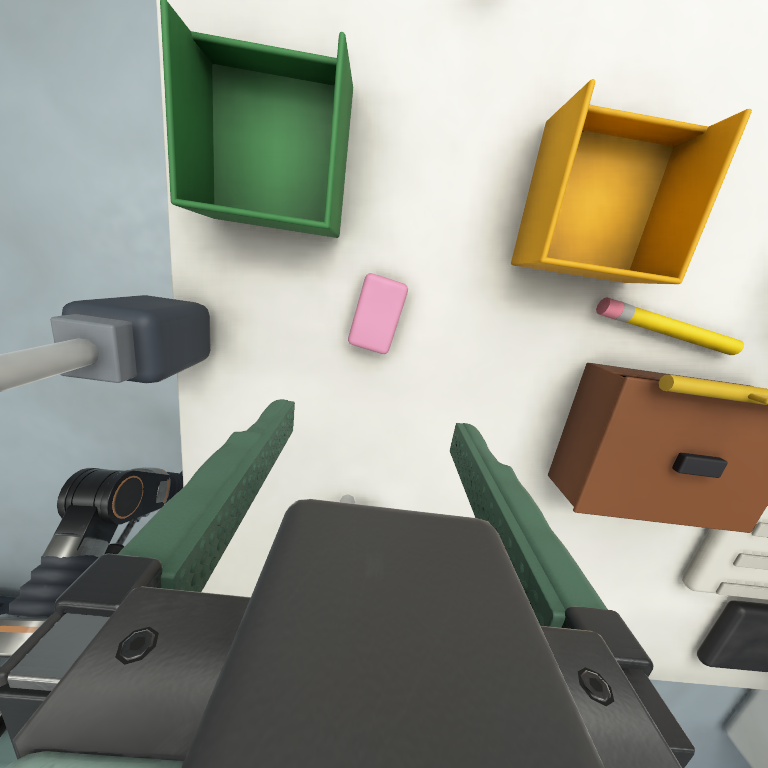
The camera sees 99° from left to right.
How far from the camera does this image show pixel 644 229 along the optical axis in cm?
25.6

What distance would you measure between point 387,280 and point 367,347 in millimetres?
56

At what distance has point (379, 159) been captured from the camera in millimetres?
245

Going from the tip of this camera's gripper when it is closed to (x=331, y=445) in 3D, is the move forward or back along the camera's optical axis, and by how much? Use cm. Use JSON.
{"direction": "forward", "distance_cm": 15.3}

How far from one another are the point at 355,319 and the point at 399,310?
0.036 metres

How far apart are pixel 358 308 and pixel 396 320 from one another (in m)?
0.032

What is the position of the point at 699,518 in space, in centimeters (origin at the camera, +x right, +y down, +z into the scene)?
(27.4, 11.7, 28.4)

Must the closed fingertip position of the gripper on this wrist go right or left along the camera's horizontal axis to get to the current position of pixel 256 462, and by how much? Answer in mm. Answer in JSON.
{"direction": "left", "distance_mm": 39}

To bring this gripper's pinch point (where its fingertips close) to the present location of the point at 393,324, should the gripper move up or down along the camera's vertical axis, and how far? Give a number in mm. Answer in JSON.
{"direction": "up", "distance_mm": 70}

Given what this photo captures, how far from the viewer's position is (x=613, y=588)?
381mm

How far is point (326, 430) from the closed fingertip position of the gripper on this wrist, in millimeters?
158

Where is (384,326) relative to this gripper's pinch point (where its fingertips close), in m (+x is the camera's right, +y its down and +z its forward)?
(0.005, -0.069, 0.099)

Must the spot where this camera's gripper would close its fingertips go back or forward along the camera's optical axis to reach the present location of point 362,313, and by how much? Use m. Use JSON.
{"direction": "forward", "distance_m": 0.096}

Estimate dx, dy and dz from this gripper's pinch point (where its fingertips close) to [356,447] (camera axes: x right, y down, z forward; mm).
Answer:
(-22, 40, 154)

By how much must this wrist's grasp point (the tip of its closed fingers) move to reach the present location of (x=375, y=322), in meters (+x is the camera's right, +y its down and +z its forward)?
(-0.002, -0.072, 0.098)

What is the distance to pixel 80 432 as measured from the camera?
112.7 centimetres

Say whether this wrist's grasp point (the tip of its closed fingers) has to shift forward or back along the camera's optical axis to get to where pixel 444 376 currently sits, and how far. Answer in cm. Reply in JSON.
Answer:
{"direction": "forward", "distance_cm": 13.2}

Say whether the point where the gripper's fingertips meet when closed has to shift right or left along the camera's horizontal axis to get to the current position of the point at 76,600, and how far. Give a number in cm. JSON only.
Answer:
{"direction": "left", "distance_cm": 4.9}

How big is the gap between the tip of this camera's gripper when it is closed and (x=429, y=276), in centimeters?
15.8

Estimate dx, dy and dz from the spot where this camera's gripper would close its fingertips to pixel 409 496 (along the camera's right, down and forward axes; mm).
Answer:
(31, 95, 172)
